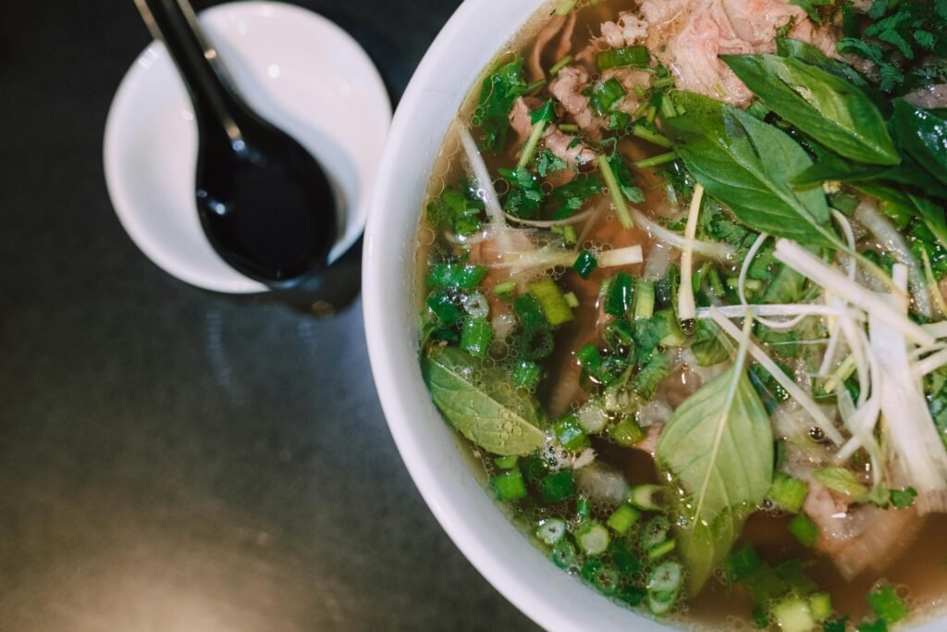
Q1. What distance separates the green basil leaf at (715, 468) from the cilantro leaf at (498, 105)?
A1. 10.6 cm.

Q2. Tell me how far into the scene the chopped green onion at (615, 192) sits, measured from the camera.
A2. 24.7 cm.

Q3. What depth would a depth sensor at the camera report for the cilantro leaf at (498, 105)?
A3. 25.7 cm.

Q4. Find the depth of the green basil leaf at (715, 468).
A4. 23.0 cm.

Q5. is the camera less than 50 cm away from the point at (551, 285)
Yes or no?
A5. Yes.

